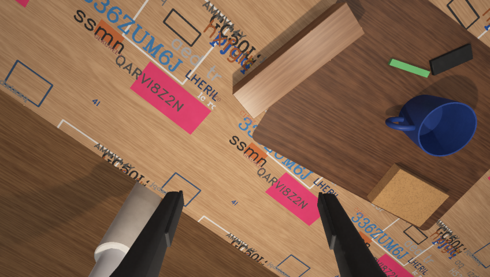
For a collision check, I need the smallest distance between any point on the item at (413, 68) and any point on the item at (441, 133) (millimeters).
32
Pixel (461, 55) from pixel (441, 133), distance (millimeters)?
141
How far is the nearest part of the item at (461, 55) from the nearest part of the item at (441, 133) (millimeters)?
35
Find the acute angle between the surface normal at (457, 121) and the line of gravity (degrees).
85
